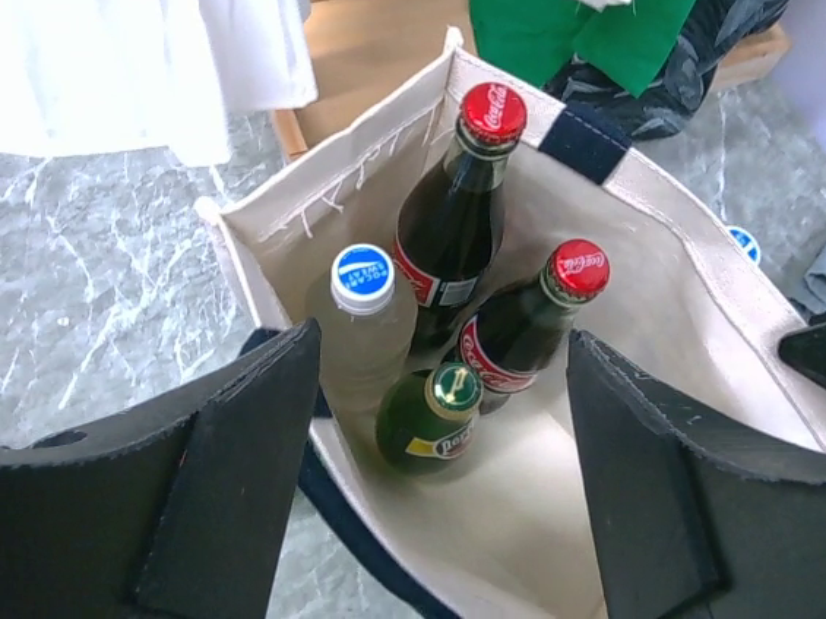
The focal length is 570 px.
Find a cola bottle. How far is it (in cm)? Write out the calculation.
Location: (449, 227)
Edges: (411, 192), (500, 240)
Span in pixels = sqrt((500 - 411)^2 + (240 - 192)^2) = 101 px
Real span: about 5.4 cm
Depth = focal length * real span / span in pixels = 570 * 5.4 / 101 = 30.5 cm
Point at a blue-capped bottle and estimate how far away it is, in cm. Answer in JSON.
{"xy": [366, 310], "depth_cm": 28.2}
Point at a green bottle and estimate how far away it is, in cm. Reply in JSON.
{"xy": [427, 413], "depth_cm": 30.7}
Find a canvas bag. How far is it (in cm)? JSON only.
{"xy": [491, 534], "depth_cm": 43.0}
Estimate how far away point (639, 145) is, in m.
0.611
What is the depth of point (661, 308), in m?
0.330
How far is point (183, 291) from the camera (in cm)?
46.0
